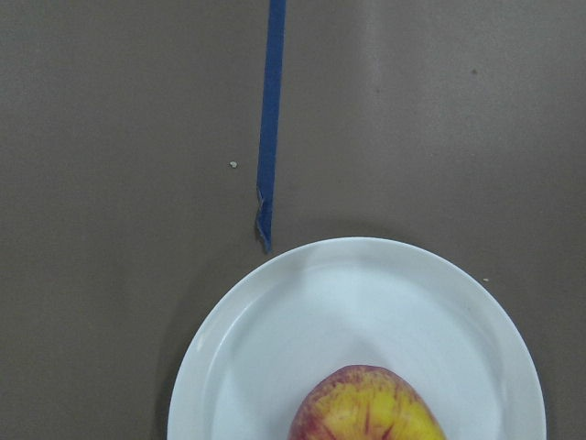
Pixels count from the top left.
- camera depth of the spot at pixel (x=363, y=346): 22.5 cm
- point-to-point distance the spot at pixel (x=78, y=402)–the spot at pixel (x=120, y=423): 2.4 cm
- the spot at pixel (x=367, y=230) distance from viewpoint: 23.8 cm
